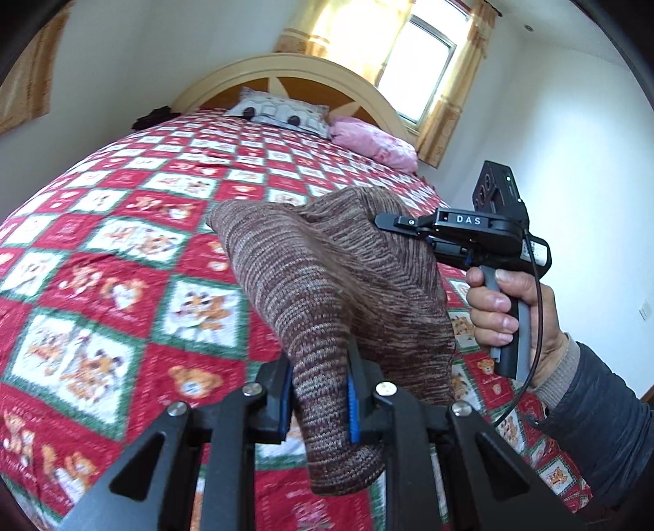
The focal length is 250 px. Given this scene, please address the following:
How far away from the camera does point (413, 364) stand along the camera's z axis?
154 mm

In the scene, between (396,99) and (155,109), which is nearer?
(155,109)

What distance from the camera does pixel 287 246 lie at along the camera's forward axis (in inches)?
5.27

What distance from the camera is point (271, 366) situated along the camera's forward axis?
3.79 inches

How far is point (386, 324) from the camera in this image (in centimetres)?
15.7

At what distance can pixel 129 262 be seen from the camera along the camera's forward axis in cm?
22.6

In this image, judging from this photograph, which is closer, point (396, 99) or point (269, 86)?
point (269, 86)

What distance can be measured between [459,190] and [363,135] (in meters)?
1.379

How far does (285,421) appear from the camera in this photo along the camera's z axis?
0.231 feet

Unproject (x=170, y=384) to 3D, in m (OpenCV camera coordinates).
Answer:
(-0.117, 0.083, 0.159)

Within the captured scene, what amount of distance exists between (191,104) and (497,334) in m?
1.945

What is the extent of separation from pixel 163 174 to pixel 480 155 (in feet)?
8.314

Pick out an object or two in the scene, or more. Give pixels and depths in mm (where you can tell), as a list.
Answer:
- brown knitted garment (327, 278)
- grey patterned pillow (282, 108): 1204 mm
- wooden headboard (286, 70): 1224 mm
- pink pillow (374, 143): 1315 mm

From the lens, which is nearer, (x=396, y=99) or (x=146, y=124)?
(x=146, y=124)

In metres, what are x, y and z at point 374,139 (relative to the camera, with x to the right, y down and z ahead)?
(0.332, -0.840, 1.316)

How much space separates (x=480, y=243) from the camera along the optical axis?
18.2 cm

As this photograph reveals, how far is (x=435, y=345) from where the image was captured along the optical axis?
167 mm

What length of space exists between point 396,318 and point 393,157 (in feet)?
4.793
